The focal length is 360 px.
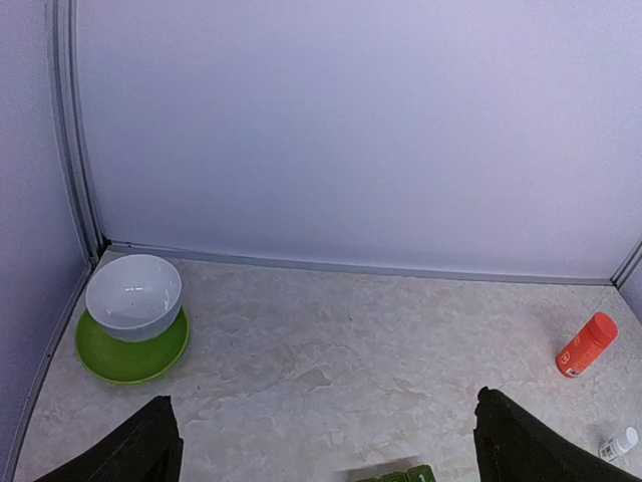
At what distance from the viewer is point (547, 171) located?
0.512 meters

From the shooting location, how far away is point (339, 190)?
1.678ft

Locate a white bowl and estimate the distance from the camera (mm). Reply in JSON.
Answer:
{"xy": [133, 293], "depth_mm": 409}

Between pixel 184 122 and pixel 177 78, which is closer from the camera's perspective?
pixel 177 78

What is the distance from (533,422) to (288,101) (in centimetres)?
43.1

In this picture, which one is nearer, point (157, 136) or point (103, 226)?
point (157, 136)

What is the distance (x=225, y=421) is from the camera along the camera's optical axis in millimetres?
339

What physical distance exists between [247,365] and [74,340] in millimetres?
219

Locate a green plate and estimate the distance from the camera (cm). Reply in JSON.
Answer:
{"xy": [131, 353], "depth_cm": 37.0}

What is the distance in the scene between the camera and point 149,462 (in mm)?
75

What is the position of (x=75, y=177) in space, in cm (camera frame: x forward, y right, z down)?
(43.4, -36.7, -9.6)

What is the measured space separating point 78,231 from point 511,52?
701mm

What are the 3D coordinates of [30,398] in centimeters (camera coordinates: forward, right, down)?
(29.5, -35.1, 18.9)

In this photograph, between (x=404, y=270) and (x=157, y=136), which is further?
(x=404, y=270)

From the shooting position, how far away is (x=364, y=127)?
45.5cm

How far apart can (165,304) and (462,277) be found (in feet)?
1.633

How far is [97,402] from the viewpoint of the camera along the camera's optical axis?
314mm

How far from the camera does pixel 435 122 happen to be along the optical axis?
0.454 meters

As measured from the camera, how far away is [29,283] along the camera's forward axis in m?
0.346
